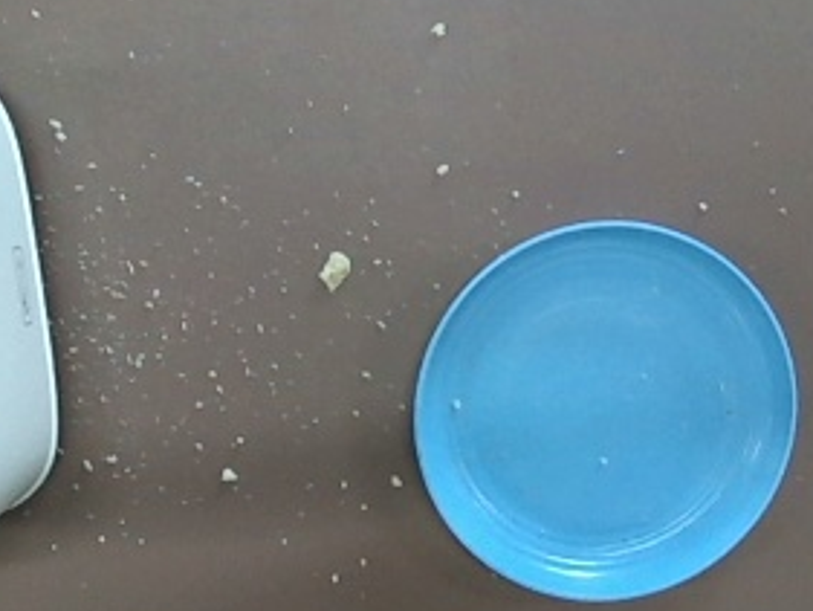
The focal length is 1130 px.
Let's figure out how wide the blue plate seen at <606, 392> is. Measure in centimetres.
19.7 centimetres

How far does the blue plate seen at <606, 392> lie from the point of view of this shot? Measure in centimetres.
59.2 centimetres

